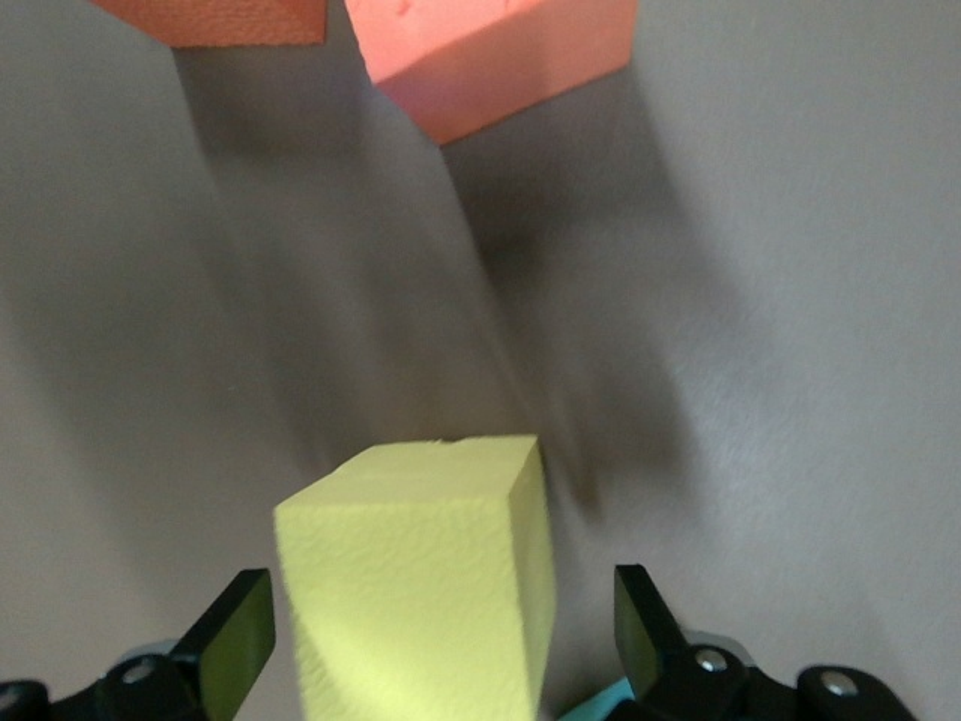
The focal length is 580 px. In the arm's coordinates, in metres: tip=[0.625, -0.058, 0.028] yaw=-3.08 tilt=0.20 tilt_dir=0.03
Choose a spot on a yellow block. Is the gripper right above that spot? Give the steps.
Yellow block: at (418, 570)
Spot straight below the gripper: (445, 574)
Gap right in the picture ≈ 0.003 m
Gap up in the picture ≈ 0.017 m
Picture right, in the arm's axes = (cos(yaw), sin(yaw)) = (cos(-3.08), sin(-3.08)) = (-0.998, -0.062)
Picture up, in the arm's axes = (-sin(yaw), cos(yaw)) = (0.062, -0.998)
Move = gap right × picture right + gap up × picture up = 0.003 × (-0.998, -0.062) + 0.017 × (0.062, -0.998) = (-0.002, -0.017) m
Goal = tip + move = (0.625, -0.058) + (-0.002, -0.017) = (0.623, -0.075) m
Distance to move = √((-0.002)² + (-0.017)²) = 0.017 m
Lined up (within 0.02 m)? 0.017 < 0.02, so yes
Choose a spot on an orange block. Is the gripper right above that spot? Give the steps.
Orange block: at (461, 63)
Spot straight below the gripper: (445, 574)
Gap right in the picture ≈ 0.010 m
Gap up in the picture ≈ 0.133 m
Picture right, in the arm's axes = (cos(yaw), sin(yaw)) = (cos(-3.08), sin(-3.08)) = (-0.998, -0.062)
Picture up, in the arm's axes = (-sin(yaw), cos(yaw)) = (0.062, -0.998)
Move = gap right × picture right + gap up × picture up = 0.010 × (-0.998, -0.062) + 0.133 × (0.062, -0.998) = (-0.002, -0.133) m
Goal = tip + move = (0.625, -0.058) + (-0.002, -0.133) = (0.623, -0.191) m
Distance to move = √((-0.002)² + (-0.133)²) = 0.133 m
Lined up (within 0.02 m)? 0.133 ≥ 0.02, so no
